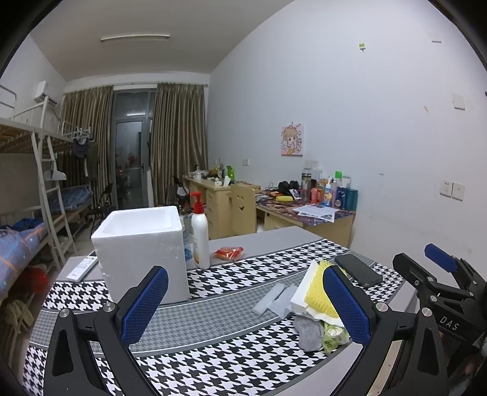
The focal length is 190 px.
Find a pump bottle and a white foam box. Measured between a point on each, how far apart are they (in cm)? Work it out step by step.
Pump bottle: at (199, 233), depth ≈ 44.4 cm
White foam box: at (141, 253), depth ≈ 28.2 cm
Offset in the image plane ≈ 7.0 cm
Depth offset = 44.4 - 28.2 = 16.2 cm
Distance = √(offset in the image plane² + depth offset²) = √(7.0² + 16.2²) = 17.6 cm
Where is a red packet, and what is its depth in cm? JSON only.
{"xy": [229, 252], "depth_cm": 52.6}
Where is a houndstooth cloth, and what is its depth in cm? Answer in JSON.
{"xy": [228, 359], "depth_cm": 21.8}
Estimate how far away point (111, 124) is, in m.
2.770
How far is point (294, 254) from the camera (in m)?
0.565
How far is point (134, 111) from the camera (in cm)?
301.1
